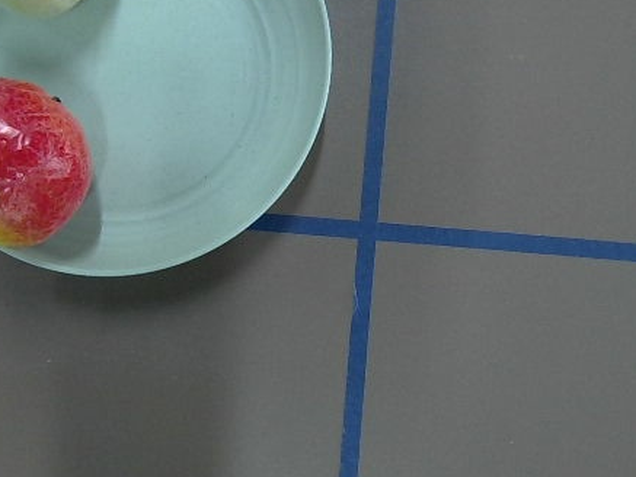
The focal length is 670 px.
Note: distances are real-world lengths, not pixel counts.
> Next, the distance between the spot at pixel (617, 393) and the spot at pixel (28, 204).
12.8 inches.
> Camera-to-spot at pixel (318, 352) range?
14.6 inches.
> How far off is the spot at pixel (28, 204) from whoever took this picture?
11.8 inches.
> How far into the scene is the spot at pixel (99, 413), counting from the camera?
14.2 inches.
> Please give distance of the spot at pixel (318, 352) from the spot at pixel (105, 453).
5.1 inches.
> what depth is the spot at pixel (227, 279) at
14.6 inches.
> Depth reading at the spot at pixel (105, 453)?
14.2 inches.
